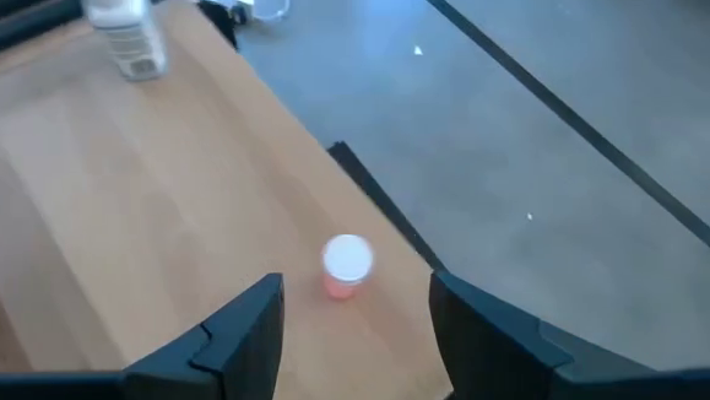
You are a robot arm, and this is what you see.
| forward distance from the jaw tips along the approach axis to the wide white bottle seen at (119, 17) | 0.211 metres |
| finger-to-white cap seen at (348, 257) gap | 0.106 metres |
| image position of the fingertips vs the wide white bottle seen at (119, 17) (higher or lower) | Lower |
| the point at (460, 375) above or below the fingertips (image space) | Below |
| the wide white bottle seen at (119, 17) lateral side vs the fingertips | Left |
